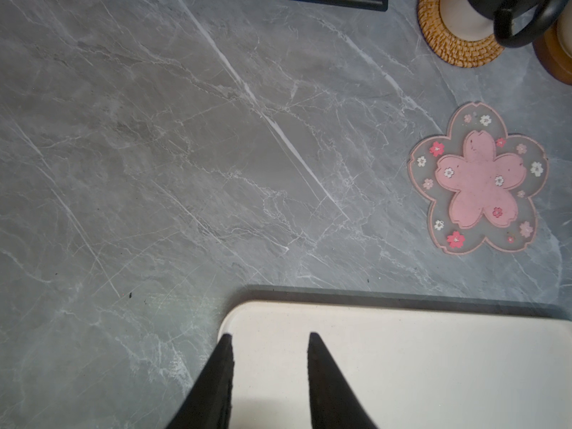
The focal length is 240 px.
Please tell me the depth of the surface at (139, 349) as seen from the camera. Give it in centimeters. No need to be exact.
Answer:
23 centimeters
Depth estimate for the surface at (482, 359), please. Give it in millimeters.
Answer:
265 millimeters
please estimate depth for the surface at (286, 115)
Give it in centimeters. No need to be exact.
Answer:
25 centimeters
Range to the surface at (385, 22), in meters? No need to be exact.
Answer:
0.27 meters
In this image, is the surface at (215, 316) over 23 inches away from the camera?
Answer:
No
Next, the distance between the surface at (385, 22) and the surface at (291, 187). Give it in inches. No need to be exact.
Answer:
8 inches
